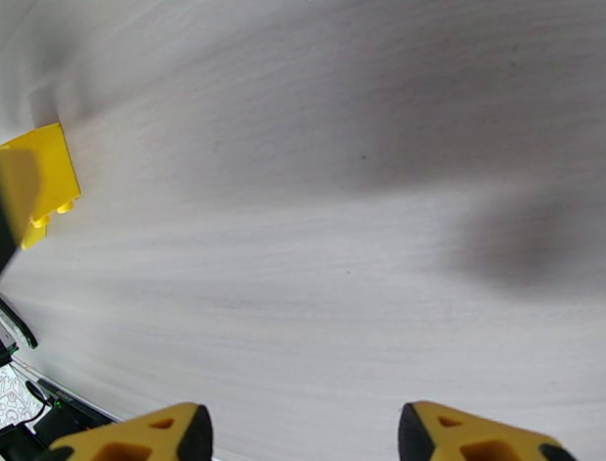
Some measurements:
Operator: how far away is the spot at pixel (29, 300) from the camera in this shot
(Unit: cm)
Robot: 30.8 centimeters
Operator: How far does the camera sit from the spot at pixel (321, 414) (cm)?
Robot: 17.8 centimeters
Operator: please estimate depth for the spot at pixel (373, 213)
(Unit: cm)
Robot: 11.8 centimeters
Operator: Find the distance between the spot at pixel (280, 422) and the spot at pixel (373, 213). (Unit: cm)
Robot: 13.4 centimeters
Operator: Between the spot at pixel (592, 339) and the spot at pixel (172, 296), how much farther out is the latter (cm)?
Robot: 8.1 centimeters
Operator: what depth is the spot at pixel (280, 422) at
(Unit: cm)
Robot: 19.7 centimeters
Operator: depth from camera for the spot at pixel (565, 215)
(Unit: cm)
Robot: 9.2 centimeters
